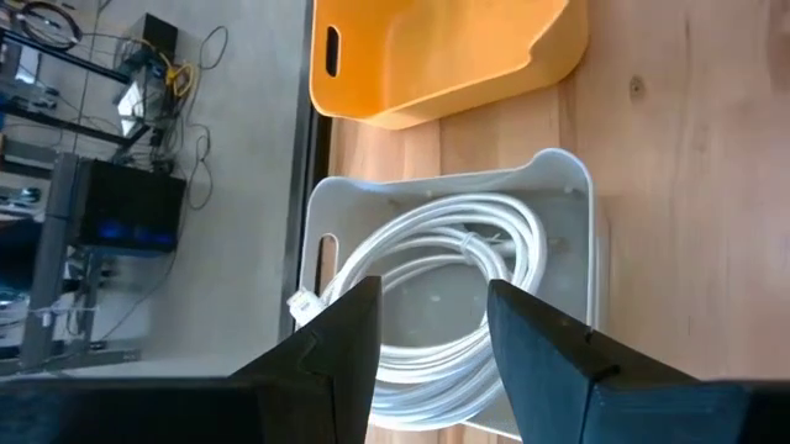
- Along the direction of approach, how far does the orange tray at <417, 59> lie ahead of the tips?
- 293 millimeters
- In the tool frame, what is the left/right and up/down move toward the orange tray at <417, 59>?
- 6 millimeters to the right and 74 millimeters up
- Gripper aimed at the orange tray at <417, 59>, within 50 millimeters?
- no
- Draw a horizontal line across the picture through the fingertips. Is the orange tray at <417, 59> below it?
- no
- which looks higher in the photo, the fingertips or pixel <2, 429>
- the fingertips
